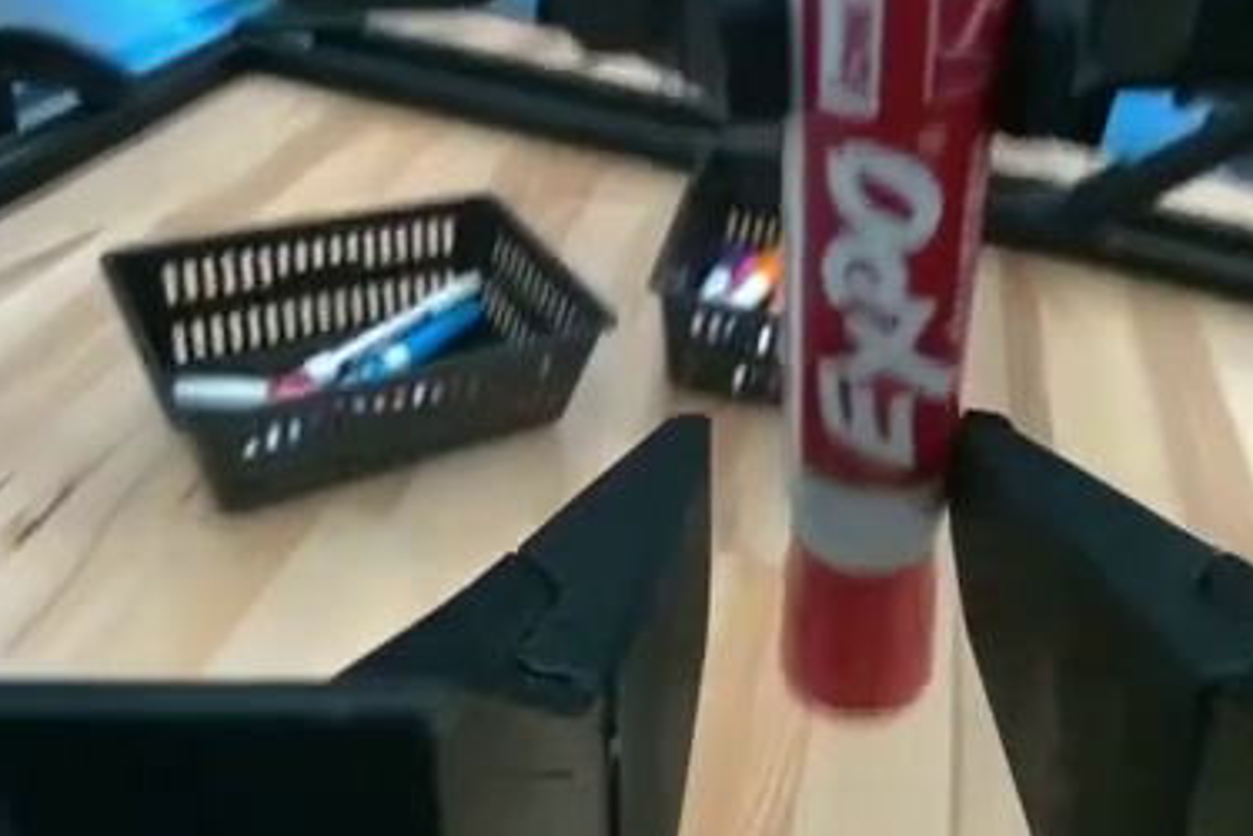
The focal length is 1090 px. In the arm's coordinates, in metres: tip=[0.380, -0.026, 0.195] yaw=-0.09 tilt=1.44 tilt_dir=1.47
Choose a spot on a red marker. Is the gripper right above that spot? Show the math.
Red marker: at (880, 242)
Spot straight below the gripper: (839, 470)
Gap right in the picture ≈ -0.003 m
Gap up in the picture ≈ -0.005 m (measured parallel to the ground, though from here the point appears above the landing spot)
Picture right, in the arm's axes = (cos(yaw), sin(yaw)) = (cos(-0.09), sin(-0.09)) = (0.996, -0.090)
Picture up, in the arm's axes = (-sin(yaw), cos(yaw)) = (0.090, 0.996)
Move = gap right × picture right + gap up × picture up = -0.003 × (0.996, -0.090) + (-0.005) × (0.090, 0.996) = (-0.003, -0.005) m
Goal = tip + move = (0.380, -0.026) + (-0.003, -0.005) = (0.377, -0.031) m
Distance to move = √((-0.003)² + (-0.005)²) = 0.006 m
Lined up (within 0.02 m)? 0.006 < 0.02, so yes
